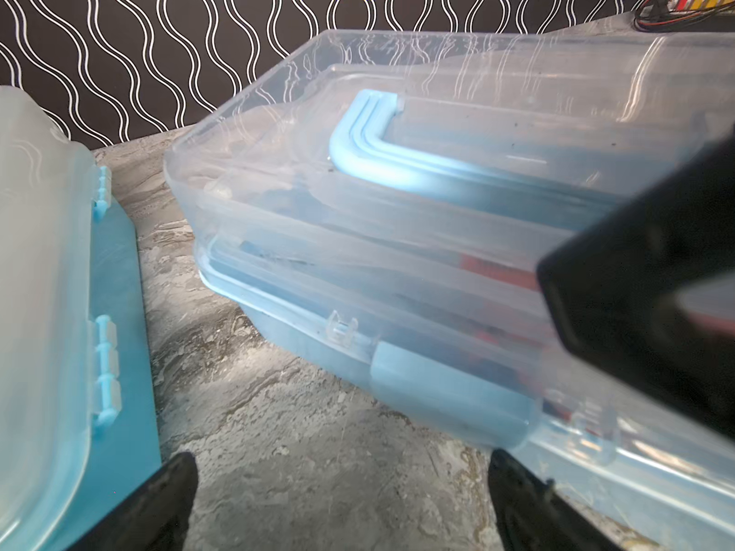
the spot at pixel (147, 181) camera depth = 328 millimeters
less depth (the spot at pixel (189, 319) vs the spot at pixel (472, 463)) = The spot at pixel (472, 463)
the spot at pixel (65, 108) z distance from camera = 379 millimeters
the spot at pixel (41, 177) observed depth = 157 millimeters
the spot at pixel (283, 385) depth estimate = 182 millimeters
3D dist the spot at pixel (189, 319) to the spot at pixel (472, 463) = 196 millimeters
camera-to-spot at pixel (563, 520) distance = 69 millimeters
